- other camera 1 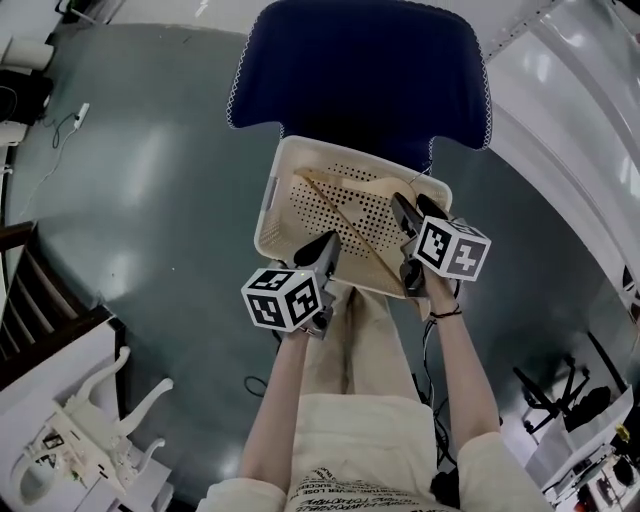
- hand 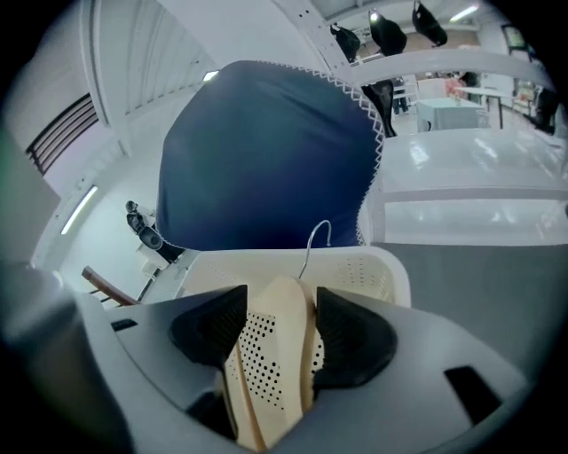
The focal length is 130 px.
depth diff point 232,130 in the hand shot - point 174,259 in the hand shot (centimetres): -207.9
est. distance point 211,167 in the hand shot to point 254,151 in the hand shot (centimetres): 8.7
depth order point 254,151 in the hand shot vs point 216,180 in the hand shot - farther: point 216,180 in the hand shot
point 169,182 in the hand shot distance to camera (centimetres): 24.0
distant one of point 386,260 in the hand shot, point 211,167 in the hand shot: point 211,167 in the hand shot
